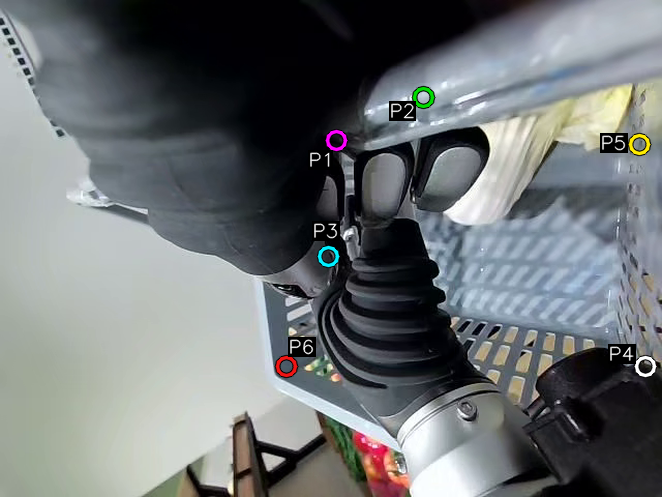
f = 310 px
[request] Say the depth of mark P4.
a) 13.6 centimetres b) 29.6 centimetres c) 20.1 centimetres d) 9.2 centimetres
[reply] d
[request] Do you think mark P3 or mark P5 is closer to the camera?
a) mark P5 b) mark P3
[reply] b
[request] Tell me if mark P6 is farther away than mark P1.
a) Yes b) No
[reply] a
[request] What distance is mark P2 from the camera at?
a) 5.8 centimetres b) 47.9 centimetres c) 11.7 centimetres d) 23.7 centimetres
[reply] a
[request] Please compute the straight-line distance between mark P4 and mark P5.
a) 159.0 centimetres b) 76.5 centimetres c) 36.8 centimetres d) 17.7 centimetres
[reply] d
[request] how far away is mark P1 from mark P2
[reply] 2.0 centimetres
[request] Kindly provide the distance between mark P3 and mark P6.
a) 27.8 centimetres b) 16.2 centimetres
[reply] a
